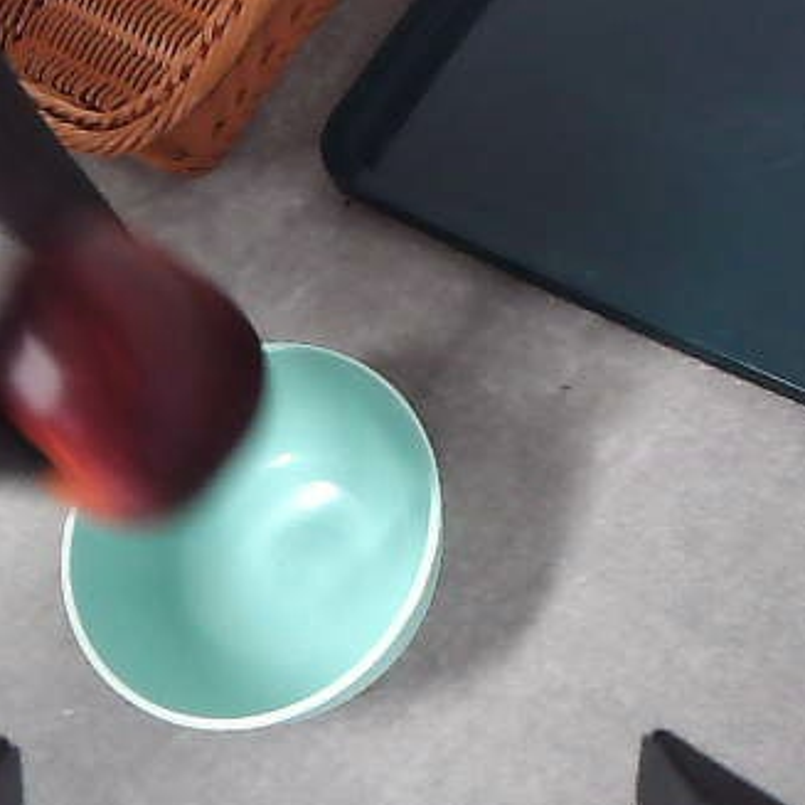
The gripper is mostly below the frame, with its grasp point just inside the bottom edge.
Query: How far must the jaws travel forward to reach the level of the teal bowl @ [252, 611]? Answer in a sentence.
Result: Moving straight along its axis, the tool tip reaches the level of the teal bowl @ [252, 611] after 22.7 centimetres.
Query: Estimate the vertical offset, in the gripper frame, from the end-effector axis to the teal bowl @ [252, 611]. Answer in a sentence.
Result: In gripper coordinates, the vertical correction needed to align with the teal bowl @ [252, 611] is 9.5 centimetres down.
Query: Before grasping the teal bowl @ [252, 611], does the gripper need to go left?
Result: Yes.
